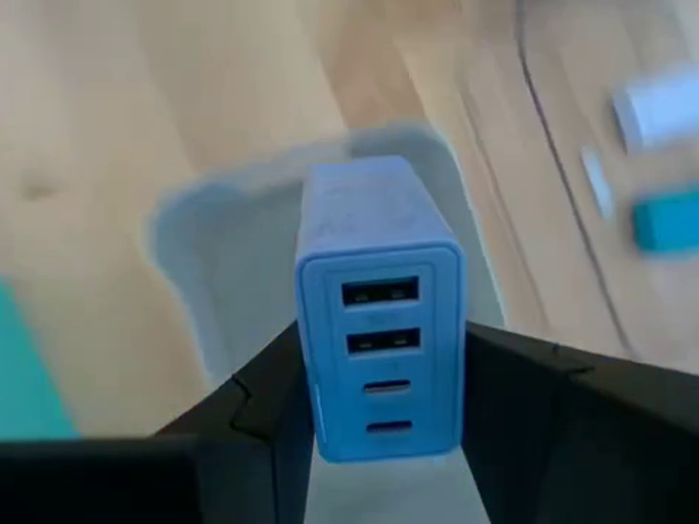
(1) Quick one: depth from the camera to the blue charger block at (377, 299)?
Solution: approximately 0.077 m
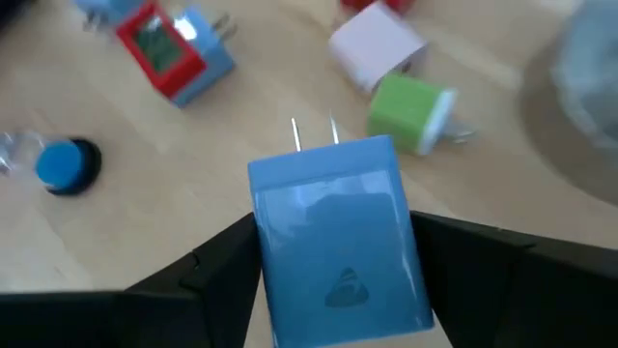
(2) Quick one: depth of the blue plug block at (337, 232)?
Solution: approximately 0.087 m
